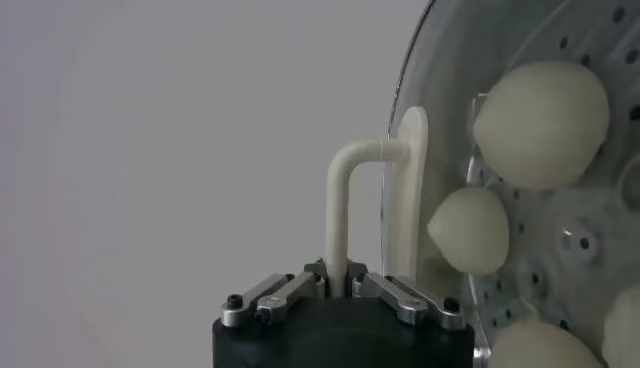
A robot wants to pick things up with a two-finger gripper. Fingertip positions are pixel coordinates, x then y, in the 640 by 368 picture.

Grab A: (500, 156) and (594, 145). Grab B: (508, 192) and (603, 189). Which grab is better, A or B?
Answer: A

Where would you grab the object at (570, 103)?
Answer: [[522, 63], [543, 193]]

